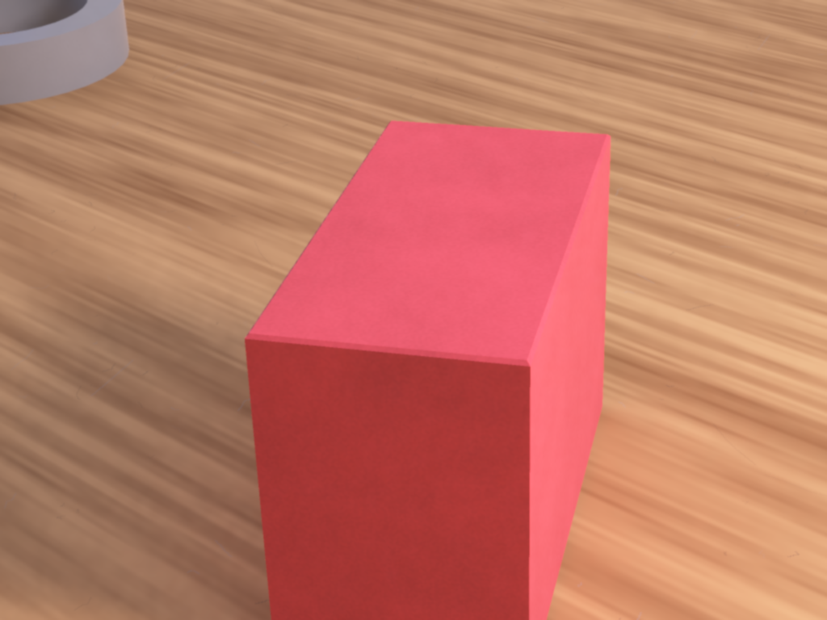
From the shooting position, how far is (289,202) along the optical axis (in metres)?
0.54

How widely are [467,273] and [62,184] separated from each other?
275mm

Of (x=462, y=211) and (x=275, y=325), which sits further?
(x=462, y=211)

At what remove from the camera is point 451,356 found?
0.29 meters

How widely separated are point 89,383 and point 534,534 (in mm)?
171

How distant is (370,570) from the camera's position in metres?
0.32

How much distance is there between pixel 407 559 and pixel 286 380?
0.04 meters

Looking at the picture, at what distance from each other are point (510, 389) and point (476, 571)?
0.04 metres

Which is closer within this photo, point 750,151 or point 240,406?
point 240,406

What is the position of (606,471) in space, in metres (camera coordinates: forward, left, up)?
(0.396, -0.048, -0.040)

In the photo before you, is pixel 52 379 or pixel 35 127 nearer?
pixel 52 379

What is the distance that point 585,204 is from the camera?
0.35 meters

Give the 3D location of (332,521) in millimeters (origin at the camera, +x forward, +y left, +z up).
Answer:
(319, 16, -42)

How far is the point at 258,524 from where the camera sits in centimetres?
38.1

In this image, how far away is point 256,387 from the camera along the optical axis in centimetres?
30.8

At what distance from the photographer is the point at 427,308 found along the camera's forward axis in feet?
1.02

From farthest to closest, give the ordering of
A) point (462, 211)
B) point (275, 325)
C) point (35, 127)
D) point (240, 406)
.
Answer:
1. point (35, 127)
2. point (240, 406)
3. point (462, 211)
4. point (275, 325)

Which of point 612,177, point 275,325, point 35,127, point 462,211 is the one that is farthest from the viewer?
point 35,127

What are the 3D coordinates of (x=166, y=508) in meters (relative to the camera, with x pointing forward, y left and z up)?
(0.388, 0.060, -0.048)

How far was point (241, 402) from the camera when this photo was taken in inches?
16.91

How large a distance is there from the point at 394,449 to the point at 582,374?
7.8 cm

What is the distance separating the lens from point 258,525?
0.38 m
